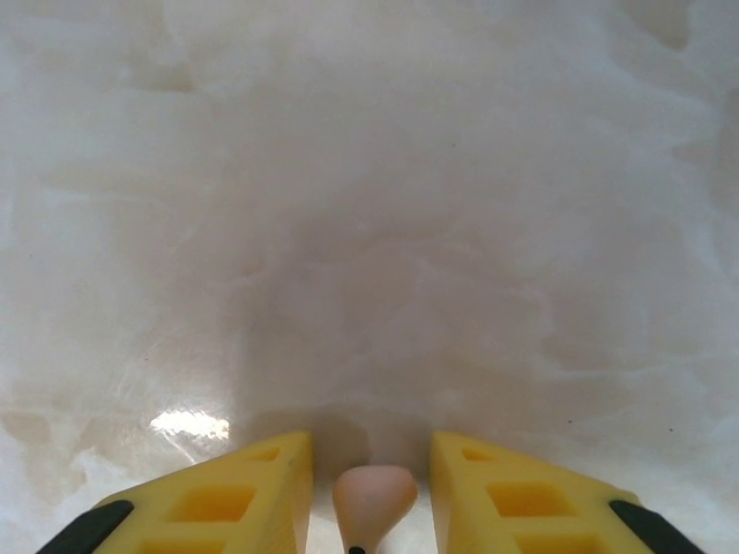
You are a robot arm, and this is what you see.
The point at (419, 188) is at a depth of 3.3 inches.
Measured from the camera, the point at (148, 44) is 3.1 inches away.
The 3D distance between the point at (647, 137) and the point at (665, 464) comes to 2.6 inches.
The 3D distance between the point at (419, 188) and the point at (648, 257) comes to 1.8 inches.
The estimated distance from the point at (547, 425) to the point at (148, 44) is 4.1 inches.
